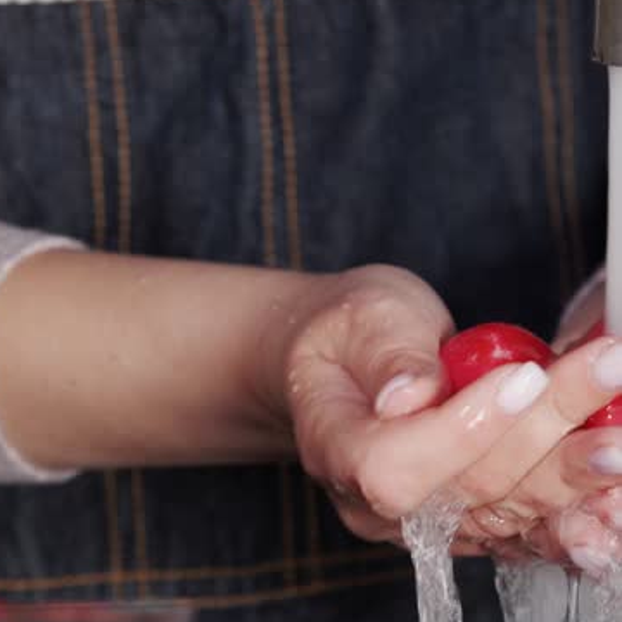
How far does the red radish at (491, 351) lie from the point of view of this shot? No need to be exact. About 26 inches.
